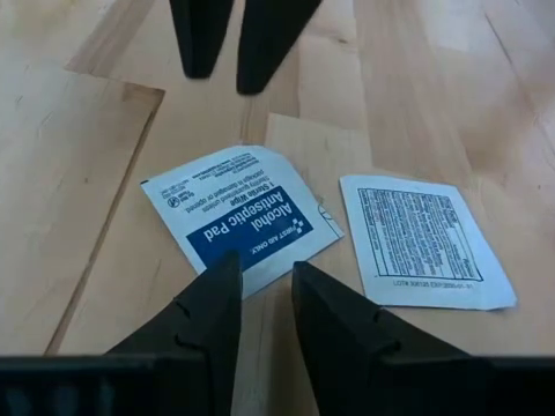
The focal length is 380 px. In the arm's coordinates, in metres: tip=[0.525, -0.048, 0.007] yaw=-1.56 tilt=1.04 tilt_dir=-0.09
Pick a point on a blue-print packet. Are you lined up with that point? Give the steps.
Blue-print packet: at (244, 220)
Spot straight below the gripper: (264, 276)
Gap right in the picture: about -0.007 m
Gap up in the picture: about 0.017 m
Picture right, in the arm's axes = (cos(yaw), sin(yaw)) = (cos(-1.56), sin(-1.56)) = (0.011, -1.000)
Picture up, in the arm's axes = (-sin(yaw), cos(yaw)) = (1.000, 0.011)
Move = gap right * picture right + gap up * picture up = -0.007 * (0.011, -1.000) + 0.017 * (1.000, 0.011) = (0.017, 0.007) m
New position = tip + move = (0.525, -0.048) + (0.017, 0.007) = (0.542, -0.041) m
Length of the move = sqrt(0.017^2 + 0.007^2) = 0.018 m
Lined up (within 0.02 m)? 0.018 < 0.02, so yes
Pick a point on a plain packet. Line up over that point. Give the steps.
Plain packet: at (422, 240)
Spot straight below the gripper: (264, 276)
Gap right in the picture: about 0.050 m
Gap up in the picture: about 0.013 m
Picture right, in the arm's axes = (cos(yaw), sin(yaw)) = (cos(-1.56), sin(-1.56)) = (0.011, -1.000)
Picture up, in the arm's axes = (-sin(yaw), cos(yaw)) = (1.000, 0.011)
Move = gap right * picture right + gap up * picture up = 0.050 * (0.011, -1.000) + 0.013 * (1.000, 0.011) = (0.014, -0.050) m
New position = tip + move = (0.525, -0.048) + (0.014, -0.050) = (0.539, -0.098) m
Length of the move = sqrt(0.014^2 + (-0.050)^2) = 0.052 m
Lined up already (within 0.02 m)? 0.052 >= 0.02, so no
